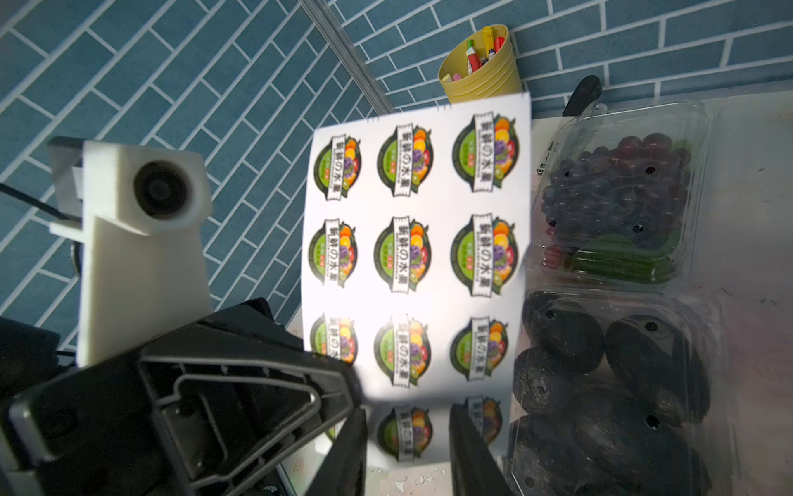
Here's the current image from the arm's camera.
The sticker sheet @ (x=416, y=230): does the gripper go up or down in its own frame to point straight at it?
Up

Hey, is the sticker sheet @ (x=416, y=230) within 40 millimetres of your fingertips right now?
Nope

